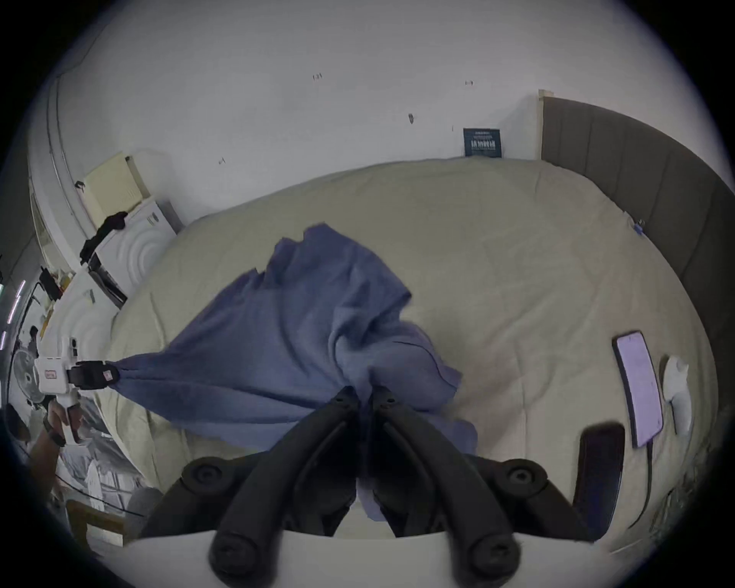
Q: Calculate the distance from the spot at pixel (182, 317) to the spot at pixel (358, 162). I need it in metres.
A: about 0.892 m
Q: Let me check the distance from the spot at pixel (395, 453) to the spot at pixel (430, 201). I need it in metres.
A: about 0.502 m
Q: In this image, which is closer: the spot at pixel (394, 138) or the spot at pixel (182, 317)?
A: the spot at pixel (182, 317)
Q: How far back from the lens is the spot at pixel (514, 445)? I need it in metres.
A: about 0.145 m
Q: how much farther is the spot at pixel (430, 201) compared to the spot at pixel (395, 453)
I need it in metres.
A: about 0.400 m
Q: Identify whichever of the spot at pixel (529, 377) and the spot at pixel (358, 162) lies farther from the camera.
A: the spot at pixel (358, 162)
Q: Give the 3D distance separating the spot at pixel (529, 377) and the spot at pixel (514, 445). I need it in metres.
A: about 0.076 m
